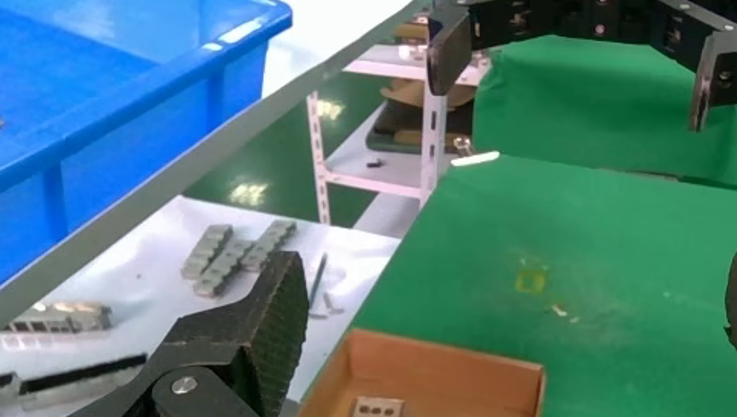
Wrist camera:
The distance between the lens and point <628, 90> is 131.8 cm.
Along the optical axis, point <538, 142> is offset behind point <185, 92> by 105.3 cm.
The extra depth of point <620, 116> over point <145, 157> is 98.0 cm.
